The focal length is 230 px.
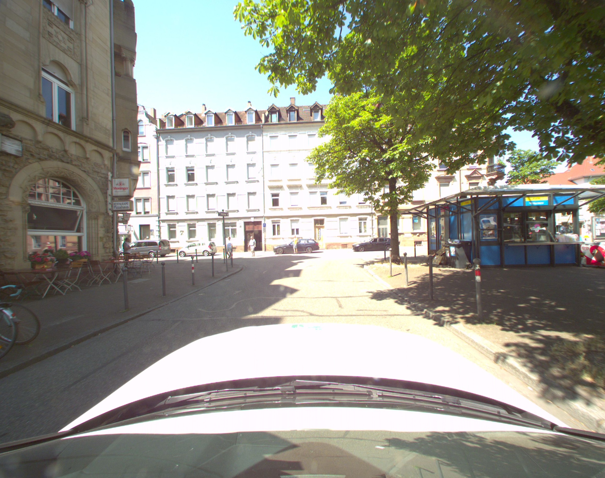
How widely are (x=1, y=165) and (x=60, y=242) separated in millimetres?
4570

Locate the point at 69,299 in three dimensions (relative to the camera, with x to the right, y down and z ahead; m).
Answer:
(-6.32, 1.62, 6.03)

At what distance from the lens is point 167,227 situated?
28.8 metres

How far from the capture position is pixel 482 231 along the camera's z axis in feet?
28.0

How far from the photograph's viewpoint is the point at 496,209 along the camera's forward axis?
334 inches

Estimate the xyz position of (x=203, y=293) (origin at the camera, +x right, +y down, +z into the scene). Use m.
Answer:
(-3.20, 1.70, 6.98)

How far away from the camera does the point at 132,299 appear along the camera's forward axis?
6208 millimetres

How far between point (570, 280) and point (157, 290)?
1192 cm

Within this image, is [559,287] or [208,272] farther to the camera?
[208,272]

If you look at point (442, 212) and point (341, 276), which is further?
point (442, 212)

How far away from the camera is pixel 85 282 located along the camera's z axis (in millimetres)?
8207

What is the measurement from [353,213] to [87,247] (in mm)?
23934

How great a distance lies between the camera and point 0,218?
19.9 ft

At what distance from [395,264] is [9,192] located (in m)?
12.9

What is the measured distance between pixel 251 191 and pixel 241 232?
514 centimetres

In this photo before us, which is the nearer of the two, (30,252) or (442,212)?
(30,252)

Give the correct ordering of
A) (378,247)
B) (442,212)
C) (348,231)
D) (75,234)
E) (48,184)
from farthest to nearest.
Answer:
1. (348,231)
2. (378,247)
3. (442,212)
4. (75,234)
5. (48,184)

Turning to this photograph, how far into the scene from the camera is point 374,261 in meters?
12.1

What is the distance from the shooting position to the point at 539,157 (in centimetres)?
360

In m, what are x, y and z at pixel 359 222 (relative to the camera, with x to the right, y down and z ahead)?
(6.48, -1.86, 28.00)

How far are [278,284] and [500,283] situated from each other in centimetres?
645

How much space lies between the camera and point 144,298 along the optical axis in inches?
247

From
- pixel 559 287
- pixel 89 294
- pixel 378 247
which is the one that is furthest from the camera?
pixel 378 247
